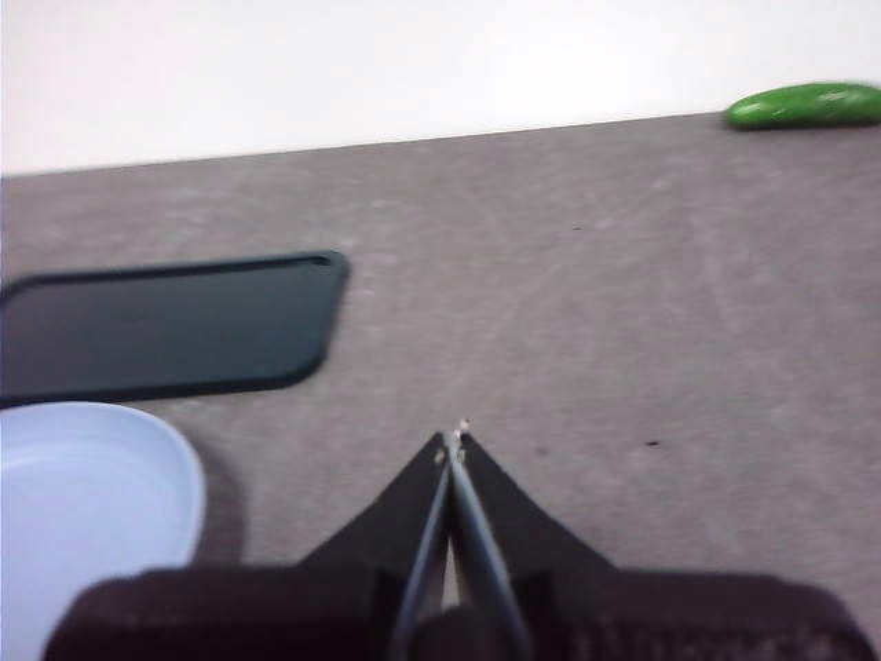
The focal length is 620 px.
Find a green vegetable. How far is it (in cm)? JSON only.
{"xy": [805, 105], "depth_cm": 63.5}
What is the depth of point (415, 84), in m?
0.719
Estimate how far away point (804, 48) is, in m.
0.700
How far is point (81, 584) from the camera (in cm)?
25.6
